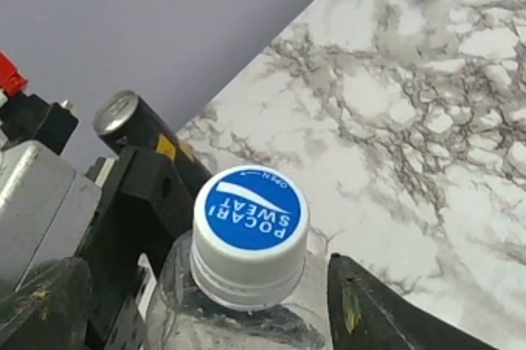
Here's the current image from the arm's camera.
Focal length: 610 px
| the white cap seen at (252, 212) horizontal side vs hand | right |
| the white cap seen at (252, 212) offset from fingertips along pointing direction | 0.5 inches |
